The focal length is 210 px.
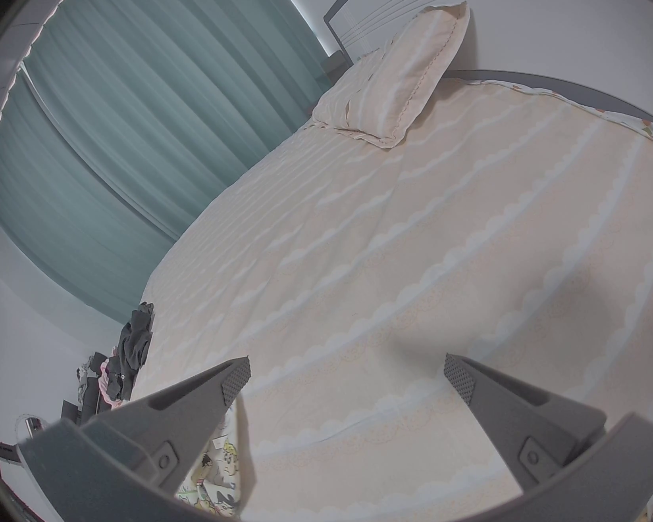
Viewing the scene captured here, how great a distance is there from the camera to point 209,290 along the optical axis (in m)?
0.447

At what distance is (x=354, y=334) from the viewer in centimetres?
19.2

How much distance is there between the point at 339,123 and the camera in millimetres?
531

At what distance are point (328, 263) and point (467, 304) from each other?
0.557ft

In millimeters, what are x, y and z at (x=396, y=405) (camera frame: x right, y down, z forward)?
(53, 114, 136)

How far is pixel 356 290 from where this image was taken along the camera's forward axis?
219 millimetres

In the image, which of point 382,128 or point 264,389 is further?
point 382,128

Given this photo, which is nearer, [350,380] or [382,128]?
[350,380]

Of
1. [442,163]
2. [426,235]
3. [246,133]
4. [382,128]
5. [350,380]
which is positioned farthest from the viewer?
[246,133]

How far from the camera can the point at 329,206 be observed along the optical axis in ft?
1.127

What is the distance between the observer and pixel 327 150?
0.514 m

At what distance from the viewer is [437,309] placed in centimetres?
15.9

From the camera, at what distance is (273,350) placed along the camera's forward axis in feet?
0.778

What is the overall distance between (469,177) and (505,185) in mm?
48

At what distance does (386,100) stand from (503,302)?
0.432 m

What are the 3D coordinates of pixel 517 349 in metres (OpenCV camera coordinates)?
(0.138, 0.065, 0.106)

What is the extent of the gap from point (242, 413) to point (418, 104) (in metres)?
0.606

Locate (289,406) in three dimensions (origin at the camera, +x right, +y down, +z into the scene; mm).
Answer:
(-40, 149, 184)

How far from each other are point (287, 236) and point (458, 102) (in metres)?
0.462

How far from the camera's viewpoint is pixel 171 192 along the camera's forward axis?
1285 millimetres

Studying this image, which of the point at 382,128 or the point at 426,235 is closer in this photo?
the point at 426,235

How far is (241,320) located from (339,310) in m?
0.178

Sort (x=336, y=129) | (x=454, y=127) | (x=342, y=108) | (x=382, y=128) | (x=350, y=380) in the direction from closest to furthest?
(x=350, y=380) → (x=454, y=127) → (x=382, y=128) → (x=342, y=108) → (x=336, y=129)
